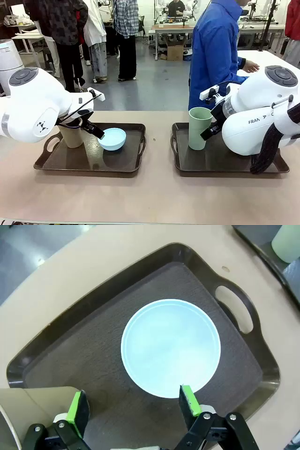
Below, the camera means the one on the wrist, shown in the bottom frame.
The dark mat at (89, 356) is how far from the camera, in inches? 9.6 inches.
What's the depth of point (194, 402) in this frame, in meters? 0.110 meters.
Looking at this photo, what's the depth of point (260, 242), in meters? 0.264 meters.
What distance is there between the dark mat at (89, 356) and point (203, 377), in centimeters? 16.2 centimeters.
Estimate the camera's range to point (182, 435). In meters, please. 0.220 meters.
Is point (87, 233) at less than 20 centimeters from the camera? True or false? False.
